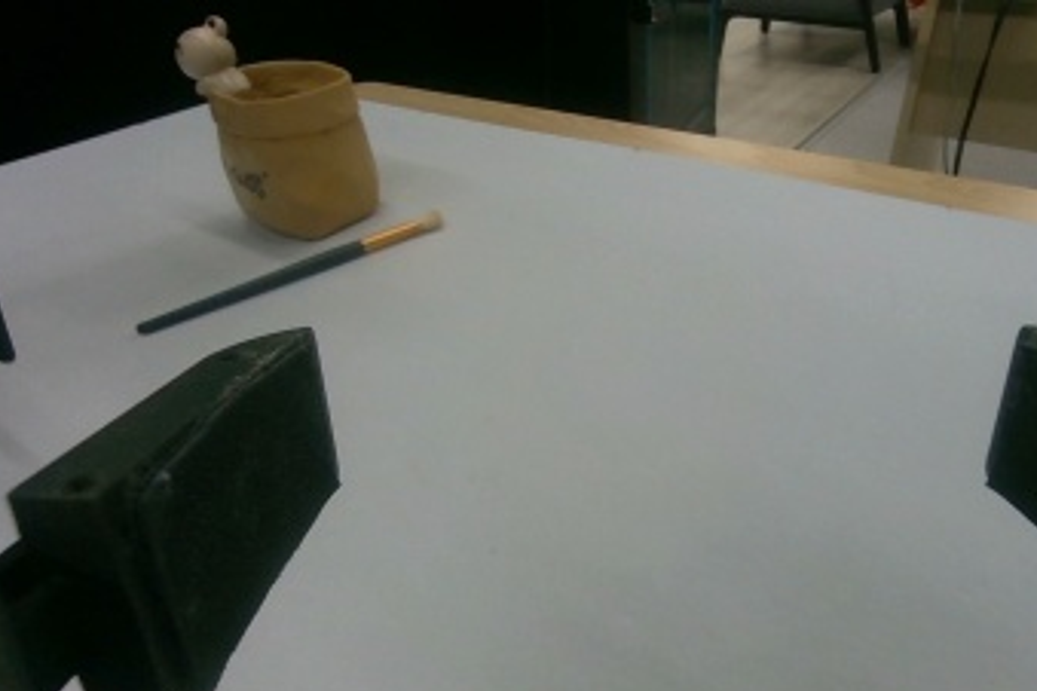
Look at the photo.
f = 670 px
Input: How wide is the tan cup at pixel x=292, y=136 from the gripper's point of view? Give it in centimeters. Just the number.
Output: 7.5
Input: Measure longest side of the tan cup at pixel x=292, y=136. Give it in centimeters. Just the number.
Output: 10.5
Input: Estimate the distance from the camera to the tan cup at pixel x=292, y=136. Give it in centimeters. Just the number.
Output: 33.4
